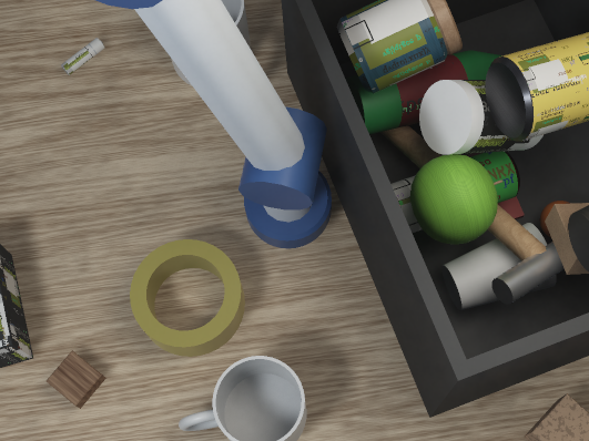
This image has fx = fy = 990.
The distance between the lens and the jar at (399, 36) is thirty-five inches.
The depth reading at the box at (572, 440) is thirty-six inches.
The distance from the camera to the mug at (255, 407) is thirty-eight inches.
